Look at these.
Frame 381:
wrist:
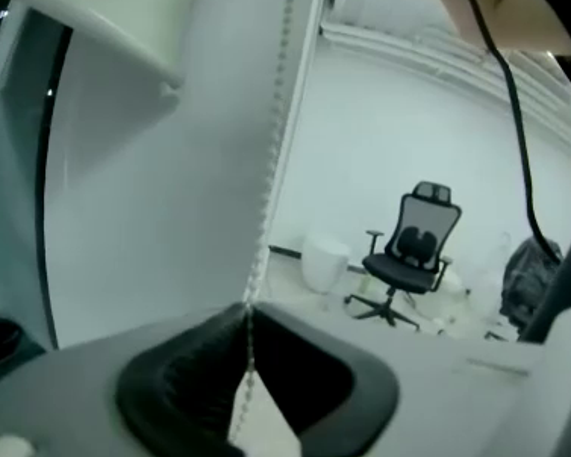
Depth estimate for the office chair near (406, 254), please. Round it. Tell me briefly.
Roughly 195 cm.
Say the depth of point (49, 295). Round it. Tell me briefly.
Estimated at 27 cm.
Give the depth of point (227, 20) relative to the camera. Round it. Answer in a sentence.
That's 17 cm.
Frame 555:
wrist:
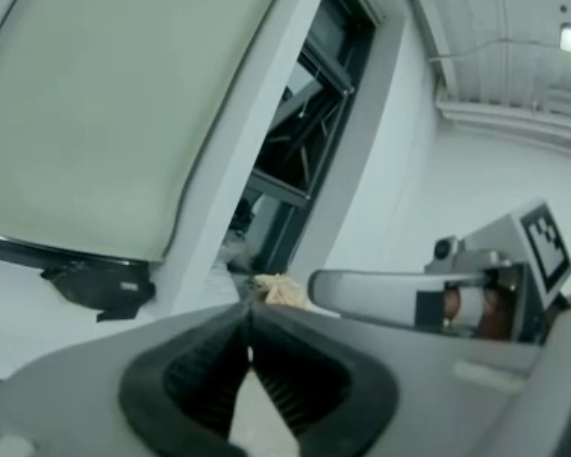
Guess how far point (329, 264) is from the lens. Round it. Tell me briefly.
About 132 cm from the camera.
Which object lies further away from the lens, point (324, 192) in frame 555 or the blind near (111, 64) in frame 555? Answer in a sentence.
Point (324, 192) in frame 555 lies farther out.
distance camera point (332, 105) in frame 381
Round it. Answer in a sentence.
The camera is 225 cm from point (332, 105) in frame 381.
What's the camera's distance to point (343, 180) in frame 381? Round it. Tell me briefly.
Maybe 249 cm.
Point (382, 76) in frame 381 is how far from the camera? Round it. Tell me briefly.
Roughly 219 cm.
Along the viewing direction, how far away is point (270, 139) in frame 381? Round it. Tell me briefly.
About 21 cm from the camera.
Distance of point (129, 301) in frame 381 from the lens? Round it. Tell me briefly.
Looks like 25 cm.
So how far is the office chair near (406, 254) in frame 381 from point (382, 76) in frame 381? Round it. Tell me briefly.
Straight line: 190 cm.
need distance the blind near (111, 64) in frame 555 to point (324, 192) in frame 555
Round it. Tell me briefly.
119 cm
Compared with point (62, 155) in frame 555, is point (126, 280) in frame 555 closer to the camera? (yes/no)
no
